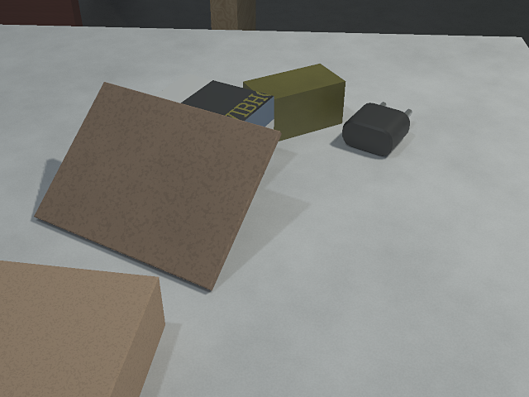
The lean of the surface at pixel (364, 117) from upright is 90°.
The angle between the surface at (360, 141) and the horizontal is 90°.
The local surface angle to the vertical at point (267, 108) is 1°.
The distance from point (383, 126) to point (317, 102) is 49 mm.
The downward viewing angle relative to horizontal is 36°.
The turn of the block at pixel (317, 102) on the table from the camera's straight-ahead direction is 62°.
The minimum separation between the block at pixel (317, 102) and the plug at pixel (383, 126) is 12 mm.
